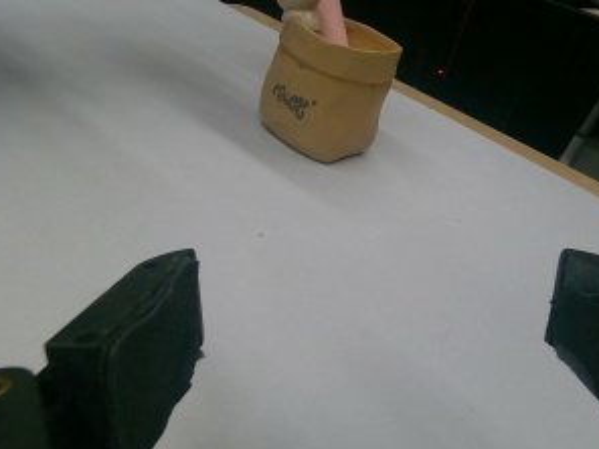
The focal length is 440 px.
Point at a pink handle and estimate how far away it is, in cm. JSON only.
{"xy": [332, 21], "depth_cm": 28.0}
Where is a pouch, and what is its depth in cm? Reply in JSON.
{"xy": [326, 100], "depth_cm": 27.2}
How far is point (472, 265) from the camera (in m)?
0.248
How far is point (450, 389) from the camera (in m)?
0.178
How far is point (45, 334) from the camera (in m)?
0.153
